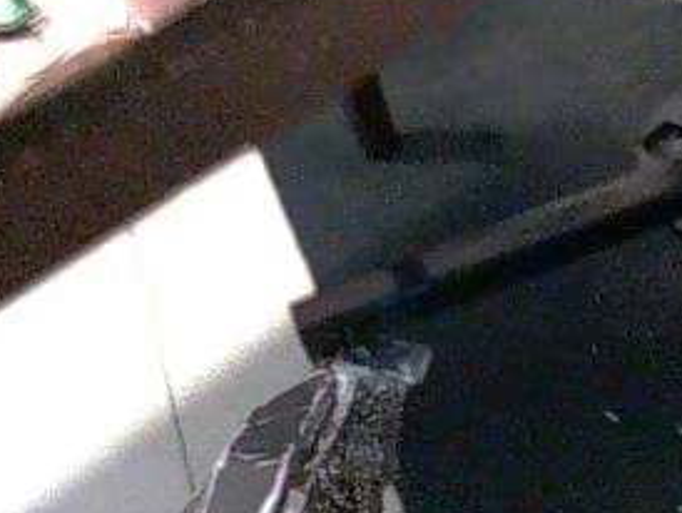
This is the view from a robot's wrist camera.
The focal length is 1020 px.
Query: Find the distance between the spot at 28,36 and the camera. In inches, please. Tell me briefly.
Result: The spot at 28,36 sits 13.7 in from the camera.
Query: I'd like to know the distance between the spot at 28,36 and the spot at 120,417. In inches, please. Use a full sentence.
Result: The distance of the spot at 28,36 from the spot at 120,417 is about 31.5 in.
Query: Give me the range from the camera to the spot at 103,18. In inches, please. Use a full sentence.
Result: The spot at 103,18 appears at a camera distance of 13.5 in.
Query: Give the depth of the spot at 267,347 relative to the camera. In inches, please. Use a full sentence.
Result: Seen from the camera, the spot at 267,347 lies at a depth of 43.9 in.
Query: What is the distance between the camera and the spot at 120,417 in inches? Use a full sentence.
Result: From where the picture was taken, the spot at 120,417 is about 43.3 in away.
Query: Hey, which is nearer the camera, the spot at 187,327 or the spot at 317,317? Use a full sentence.
Result: When the spot at 187,327 and the spot at 317,317 are compared by distance to the camera, the closer is the spot at 317,317.
Query: does the spot at 143,317 sit further than 74 in away from the lens
Result: Nope.
